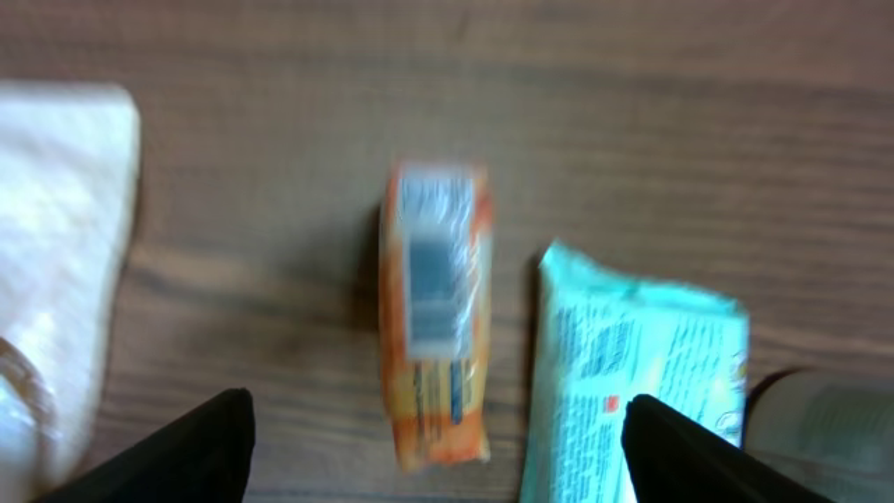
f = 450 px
(1) Swinging the camera right or left: which one points it more away from the pale green wipes pack?
Solution: left
(2) If the orange packet at pixel column 436, row 207 were mistakenly moved to exactly where the pale green wipes pack is, would it shift to the right or left?
Solution: right
